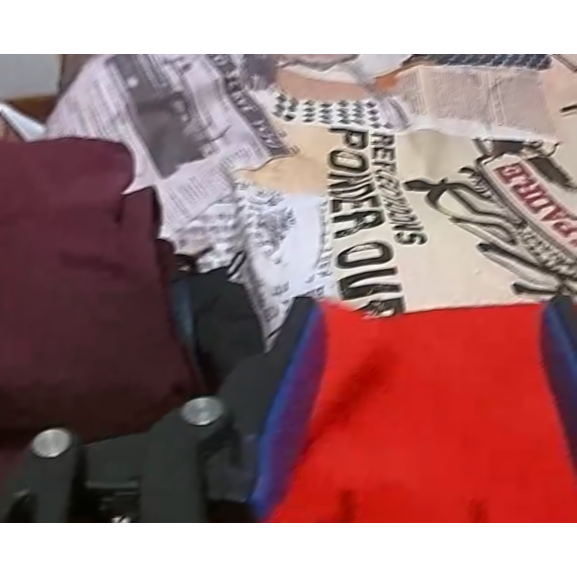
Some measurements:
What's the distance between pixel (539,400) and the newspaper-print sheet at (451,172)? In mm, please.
298
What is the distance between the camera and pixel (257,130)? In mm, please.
510
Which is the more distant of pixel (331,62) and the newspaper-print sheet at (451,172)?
pixel (331,62)
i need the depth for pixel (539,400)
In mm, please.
276
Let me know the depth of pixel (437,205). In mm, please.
462
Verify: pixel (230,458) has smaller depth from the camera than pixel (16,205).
Yes
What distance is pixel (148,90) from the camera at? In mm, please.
503
